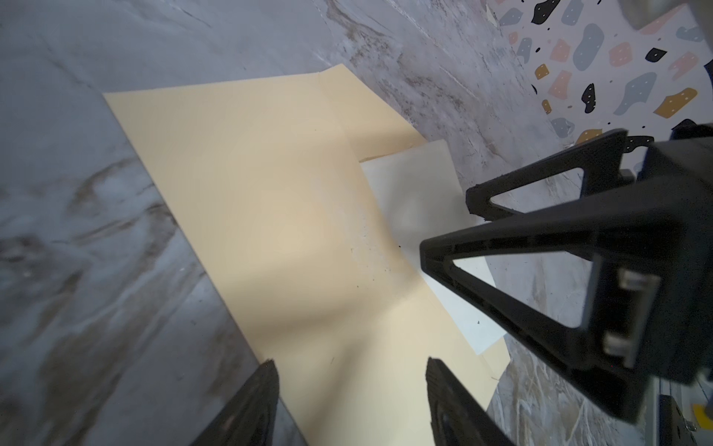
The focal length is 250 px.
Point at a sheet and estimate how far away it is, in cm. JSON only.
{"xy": [246, 147], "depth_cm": 12.1}
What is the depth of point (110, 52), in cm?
10.2
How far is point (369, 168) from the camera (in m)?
0.16
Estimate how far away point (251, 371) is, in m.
0.10
